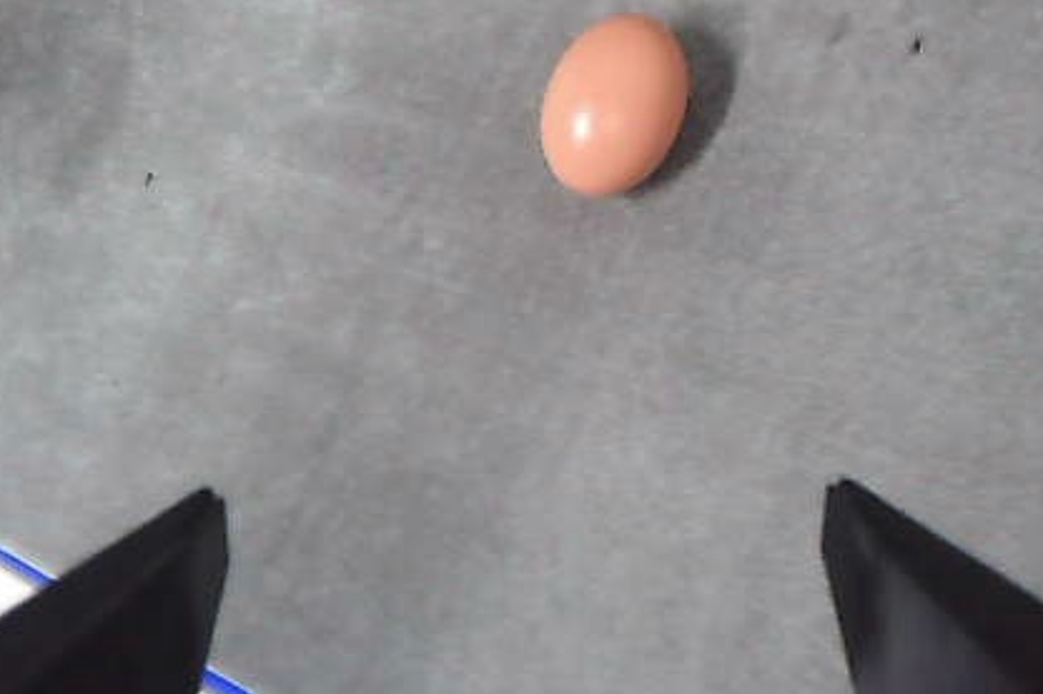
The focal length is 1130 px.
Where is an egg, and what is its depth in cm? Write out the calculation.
Location: (618, 88)
Endpoints: (584, 194), (644, 16)
Apparent size = sqrt((644 - 584)^2 + (194 - 16)^2) = 188 px
Physical size: about 5.7 cm
Depth = focal length * physical size / apparent size = 1130 * 5.7 / 188 = 34.3 cm
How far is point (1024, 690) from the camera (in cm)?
8.1
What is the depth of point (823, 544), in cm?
12.3
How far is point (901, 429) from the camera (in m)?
0.30
